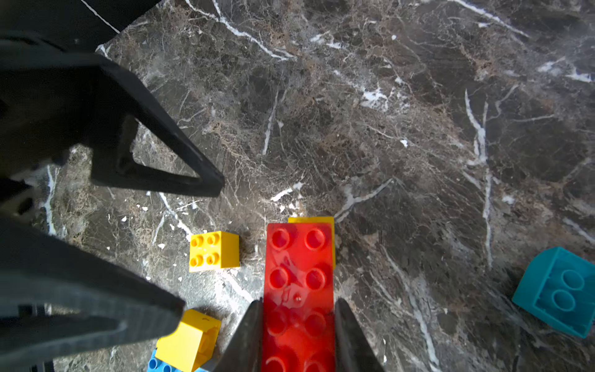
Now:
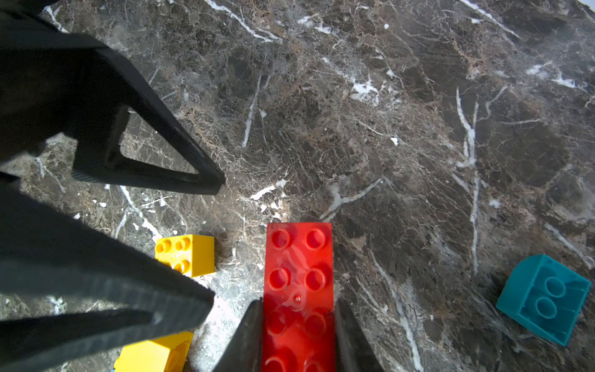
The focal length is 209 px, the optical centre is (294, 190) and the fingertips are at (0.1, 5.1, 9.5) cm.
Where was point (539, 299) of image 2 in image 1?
[555, 292]
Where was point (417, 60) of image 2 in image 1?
[425, 66]
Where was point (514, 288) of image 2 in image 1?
[530, 281]
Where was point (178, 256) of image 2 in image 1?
[209, 249]
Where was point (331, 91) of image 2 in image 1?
[343, 100]
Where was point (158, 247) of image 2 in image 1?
[193, 242]
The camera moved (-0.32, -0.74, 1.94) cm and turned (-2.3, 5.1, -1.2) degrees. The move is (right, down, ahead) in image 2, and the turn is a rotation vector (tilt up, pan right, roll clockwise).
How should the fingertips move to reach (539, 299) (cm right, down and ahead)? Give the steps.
Same point in image 1: (555, 292)
Lens distortion: small
Without the rotation = (555, 292) rotated by (2.3, -5.1, 1.2) degrees = (506, 277)
Disparity in x = 506 - 539 = -33 px
Pixels from centre = 506 - 294 = 212 px
Depth = (focal length * move right - pixels from centre * move ahead) / disparity = (209 * (-0.32) - 212 * 1.94) / (-33) = (-66.88 - 411.28) / (-33) = -478.16 / (-33) = 14.5 cm
Right of the camera ~ 17.1 cm
Down from the camera ~ 7.1 cm
Offset = (right, down, depth) - fingertips = (17.1, 7.1, 14.5) - (0.1, 5.1, 9.5) = (17.0, 2.0, 5.0) cm
Between the fingers? no
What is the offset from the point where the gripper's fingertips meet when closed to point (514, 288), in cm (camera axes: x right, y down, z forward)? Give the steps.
Same point in image 1: (530, 281)
Lens distortion: small
Without the rotation = (530, 281) rotated by (2.3, -5.1, 1.2) degrees = (487, 268)
Disparity in x = 487 - 514 = -27 px
Pixels from centre = 487 - 294 = 193 px
Depth = (focal length * move right - pixels from centre * move ahead) / disparity = (209 * (-0.32) - 193 * 1.94) / (-27) = (-66.88 - 374.42) / (-27) = -441.3 / (-27) = 16.3 cm
Right of the camera ~ 17.2 cm
Down from the camera ~ 7.1 cm
Offset = (right, down, depth) - fingertips = (17.2, 7.1, 16.3) - (0.1, 5.1, 9.5) = (17.1, 2.0, 6.8) cm
Between the fingers? no
